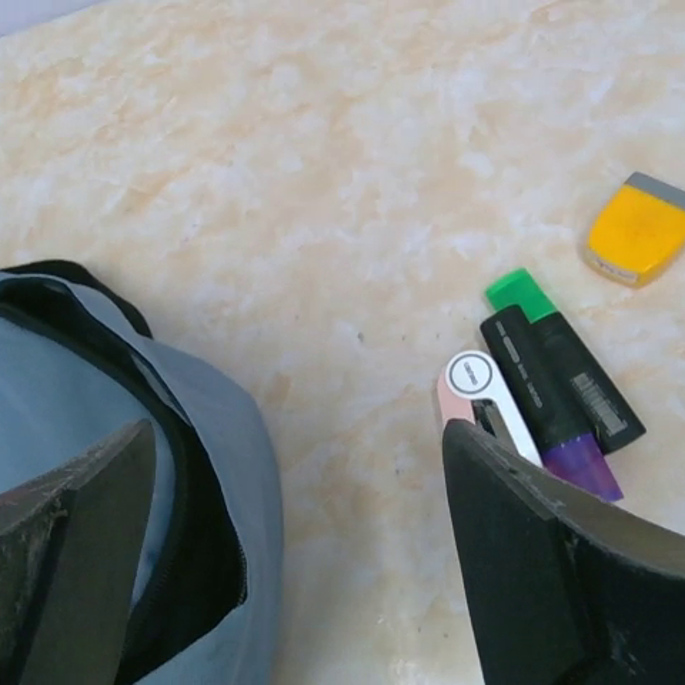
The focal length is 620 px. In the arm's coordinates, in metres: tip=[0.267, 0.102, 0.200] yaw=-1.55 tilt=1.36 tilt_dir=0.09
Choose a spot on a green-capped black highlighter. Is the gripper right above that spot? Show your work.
Green-capped black highlighter: at (560, 374)
Where the gripper would land: (431, 553)
Gap right in the image ~ 0.075 m
Gap up in the image ~ 0.077 m
Image right, in the arm's axes = (cos(yaw), sin(yaw)) = (cos(-1.55), sin(-1.55)) = (0.021, -1.000)
Image up, in the arm's axes = (-sin(yaw), cos(yaw)) = (1.000, 0.021)
Move = gap right * image right + gap up * image up = 0.075 * (0.021, -1.000) + 0.077 * (1.000, 0.021) = (0.079, -0.073) m
Goal = tip + move = (0.267, 0.102) + (0.079, -0.073) = (0.346, 0.029) m
Length of the move = sqrt(0.079**2 + (-0.073)**2) = 0.108 m
Lined up (within 0.02 m)? 0.108 >= 0.02, so no
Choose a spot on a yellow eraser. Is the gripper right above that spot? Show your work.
Yellow eraser: at (645, 229)
Where the gripper would land: (431, 553)
Gap right in the image ~ 0.130 m
Gap up in the image ~ 0.149 m
Image right, in the arm's axes = (cos(yaw), sin(yaw)) = (cos(-1.55), sin(-1.55)) = (0.021, -1.000)
Image up, in the arm's axes = (-sin(yaw), cos(yaw)) = (1.000, 0.021)
Move = gap right * image right + gap up * image up = 0.130 * (0.021, -1.000) + 0.149 * (1.000, 0.021) = (0.152, -0.127) m
Goal = tip + move = (0.267, 0.102) + (0.152, -0.127) = (0.419, -0.025) m
Length of the move = sqrt(0.152**2 + (-0.127)**2) = 0.198 m
Lined up (within 0.02 m)? 0.198 >= 0.02, so no
